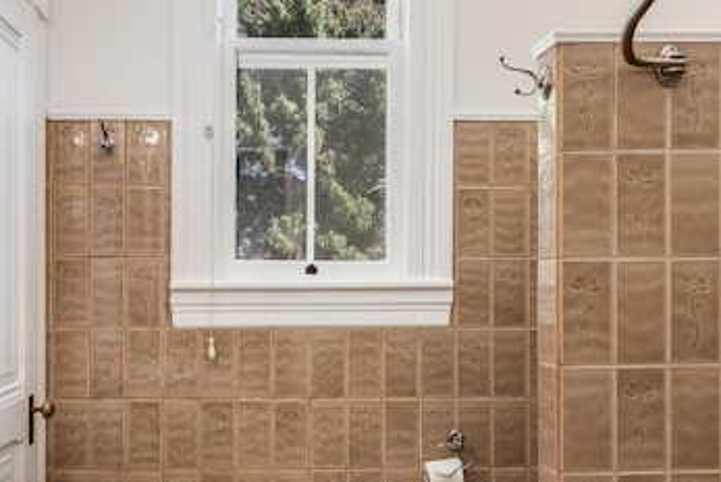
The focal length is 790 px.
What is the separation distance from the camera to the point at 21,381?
84.6 inches

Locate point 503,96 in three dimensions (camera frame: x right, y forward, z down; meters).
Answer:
(0.45, 2.58, -0.45)

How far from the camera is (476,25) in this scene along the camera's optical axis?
2.60 m

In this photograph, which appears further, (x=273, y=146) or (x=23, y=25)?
(x=273, y=146)

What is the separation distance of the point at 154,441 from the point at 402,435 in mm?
774

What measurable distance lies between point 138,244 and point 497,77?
4.11 feet

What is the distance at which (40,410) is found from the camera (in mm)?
2186

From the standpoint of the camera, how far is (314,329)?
2456 mm

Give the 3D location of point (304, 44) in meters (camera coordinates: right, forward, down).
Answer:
(-0.19, 2.60, -0.63)

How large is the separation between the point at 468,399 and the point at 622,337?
3.19 feet

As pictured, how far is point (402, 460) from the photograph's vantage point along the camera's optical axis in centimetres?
246

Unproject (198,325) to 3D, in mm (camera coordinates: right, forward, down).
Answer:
(-508, 2421, 264)

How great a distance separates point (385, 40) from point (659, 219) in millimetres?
1287

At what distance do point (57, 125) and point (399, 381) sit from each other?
4.37 feet

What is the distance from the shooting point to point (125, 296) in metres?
2.41

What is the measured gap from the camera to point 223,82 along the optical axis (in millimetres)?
2517

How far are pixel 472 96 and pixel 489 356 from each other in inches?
32.5

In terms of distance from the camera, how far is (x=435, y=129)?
100 inches

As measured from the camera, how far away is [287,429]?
2.43m

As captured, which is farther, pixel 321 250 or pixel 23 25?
pixel 321 250
